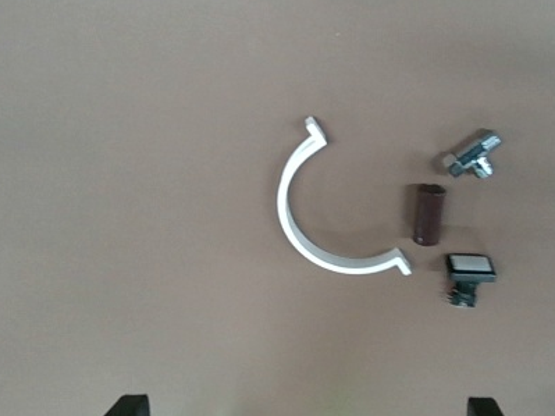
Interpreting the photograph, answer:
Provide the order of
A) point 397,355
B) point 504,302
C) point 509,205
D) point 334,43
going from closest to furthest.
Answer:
point 334,43 → point 509,205 → point 504,302 → point 397,355

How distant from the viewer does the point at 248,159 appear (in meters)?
0.568

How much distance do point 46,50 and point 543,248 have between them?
55.3 centimetres

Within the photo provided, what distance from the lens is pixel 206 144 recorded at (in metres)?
0.567

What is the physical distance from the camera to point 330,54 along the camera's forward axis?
51.9cm

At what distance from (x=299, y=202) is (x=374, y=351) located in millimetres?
215

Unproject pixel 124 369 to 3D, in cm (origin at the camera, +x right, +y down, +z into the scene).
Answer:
(-19.0, 20.2, 69.3)

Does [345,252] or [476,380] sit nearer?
[345,252]

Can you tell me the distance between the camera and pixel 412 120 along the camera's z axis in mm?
534

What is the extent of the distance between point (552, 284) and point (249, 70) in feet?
1.358

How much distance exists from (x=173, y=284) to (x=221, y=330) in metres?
0.081

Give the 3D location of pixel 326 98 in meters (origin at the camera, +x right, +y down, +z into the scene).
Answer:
(0.049, -0.108, 0.535)

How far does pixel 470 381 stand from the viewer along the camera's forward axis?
653 millimetres

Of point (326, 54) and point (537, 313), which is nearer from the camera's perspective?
point (326, 54)

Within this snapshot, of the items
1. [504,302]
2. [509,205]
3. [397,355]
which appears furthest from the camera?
[397,355]

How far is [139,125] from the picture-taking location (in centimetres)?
56.7

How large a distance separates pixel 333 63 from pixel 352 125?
0.065 meters

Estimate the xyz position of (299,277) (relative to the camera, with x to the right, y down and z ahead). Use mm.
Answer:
(26, 80, 617)

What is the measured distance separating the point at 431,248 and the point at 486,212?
0.234 ft

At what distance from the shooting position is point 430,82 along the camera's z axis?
0.518m

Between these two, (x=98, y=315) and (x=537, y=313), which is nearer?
(x=537, y=313)

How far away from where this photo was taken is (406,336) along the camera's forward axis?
24.99 inches

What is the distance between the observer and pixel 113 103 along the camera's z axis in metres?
0.560
